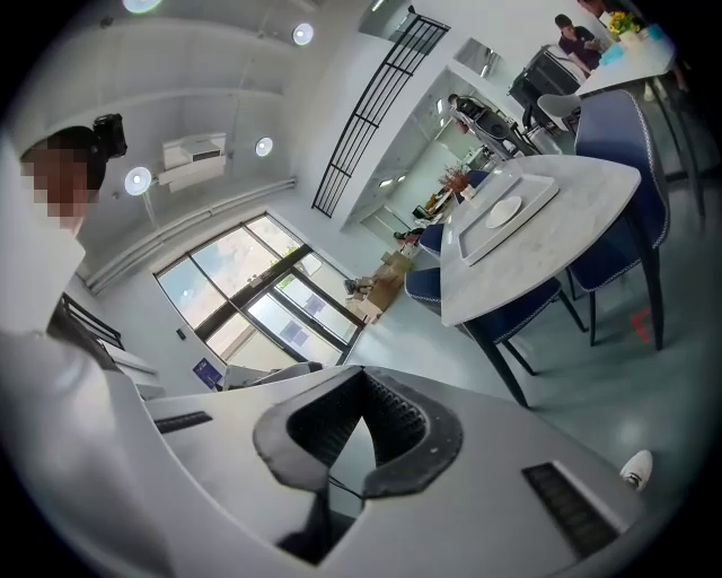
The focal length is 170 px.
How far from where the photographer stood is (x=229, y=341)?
107.61 inches

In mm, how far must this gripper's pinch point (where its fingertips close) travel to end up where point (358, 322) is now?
4270

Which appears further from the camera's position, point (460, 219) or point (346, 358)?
point (346, 358)

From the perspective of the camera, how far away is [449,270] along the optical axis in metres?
0.64

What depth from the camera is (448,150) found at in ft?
15.40

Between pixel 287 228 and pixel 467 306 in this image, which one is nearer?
pixel 467 306

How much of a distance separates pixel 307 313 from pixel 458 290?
3734 mm

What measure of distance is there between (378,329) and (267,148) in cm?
538.3

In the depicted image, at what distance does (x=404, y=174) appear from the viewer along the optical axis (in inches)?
225.69

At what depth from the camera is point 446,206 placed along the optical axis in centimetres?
556.0

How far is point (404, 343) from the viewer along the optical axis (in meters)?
2.38

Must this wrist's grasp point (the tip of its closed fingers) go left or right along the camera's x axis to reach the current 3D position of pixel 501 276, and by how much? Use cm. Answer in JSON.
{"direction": "right", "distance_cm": 34.6}

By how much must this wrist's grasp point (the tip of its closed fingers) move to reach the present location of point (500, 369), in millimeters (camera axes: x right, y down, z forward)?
(499, 256, 374)

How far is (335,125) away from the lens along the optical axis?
3445 mm

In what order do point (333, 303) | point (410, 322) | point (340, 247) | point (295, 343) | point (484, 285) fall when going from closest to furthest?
point (484, 285)
point (410, 322)
point (295, 343)
point (333, 303)
point (340, 247)

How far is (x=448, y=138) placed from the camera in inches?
177.05

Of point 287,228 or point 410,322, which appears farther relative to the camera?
point 287,228

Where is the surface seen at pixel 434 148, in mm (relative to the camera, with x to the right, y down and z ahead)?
(2503, -4787, 4821)

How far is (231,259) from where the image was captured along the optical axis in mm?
3516

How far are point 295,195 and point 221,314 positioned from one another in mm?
4360

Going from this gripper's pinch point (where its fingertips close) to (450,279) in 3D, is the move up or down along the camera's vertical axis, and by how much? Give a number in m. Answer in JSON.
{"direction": "up", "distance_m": 0.070}

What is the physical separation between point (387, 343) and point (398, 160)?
5246 millimetres

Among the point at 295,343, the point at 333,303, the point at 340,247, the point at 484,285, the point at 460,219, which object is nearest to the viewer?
the point at 484,285

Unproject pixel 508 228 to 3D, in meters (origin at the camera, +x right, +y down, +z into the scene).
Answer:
(0.417, -0.161, 0.393)

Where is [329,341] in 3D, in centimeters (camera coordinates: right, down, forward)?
(-76.4, 129.4, 369.0)

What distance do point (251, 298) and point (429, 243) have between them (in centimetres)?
369.4

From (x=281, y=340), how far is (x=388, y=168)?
5472 mm
